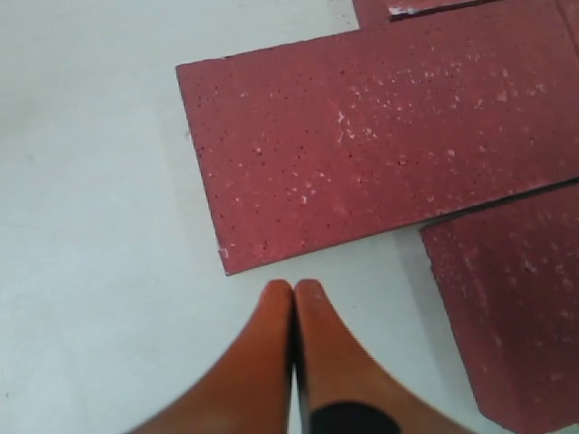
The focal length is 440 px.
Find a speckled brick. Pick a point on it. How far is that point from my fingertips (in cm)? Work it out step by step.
Where the fingertips would meet: pixel (294, 315), depth ~ 12.0 cm
Speckled brick: pixel (342, 137), depth ~ 24.8 cm
Forward = object depth - fingertip depth = 24.8 - 12.0 = 12.8 cm
Right of the fingertips ~ 2.8 cm
Down from the fingertips ~ -6.5 cm
Straight-line distance = sqrt(forward**2 + right**2 + down**2) = sqrt(12.8**2 + 2.8**2 + (-6.5)**2) = 14.6 cm
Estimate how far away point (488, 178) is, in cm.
25.1
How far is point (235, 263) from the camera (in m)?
0.23
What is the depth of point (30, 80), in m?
0.29
